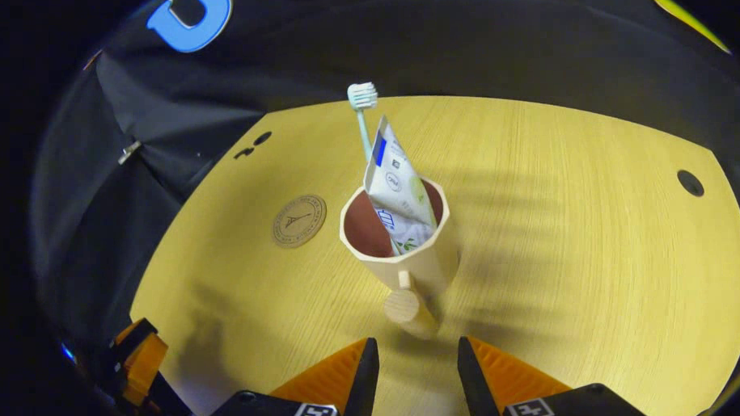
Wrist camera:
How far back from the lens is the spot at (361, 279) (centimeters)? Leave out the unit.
26
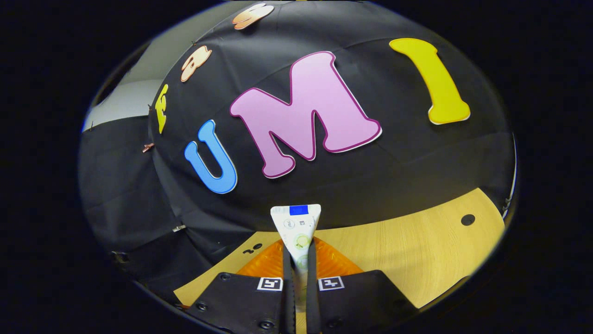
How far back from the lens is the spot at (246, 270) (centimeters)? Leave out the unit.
7
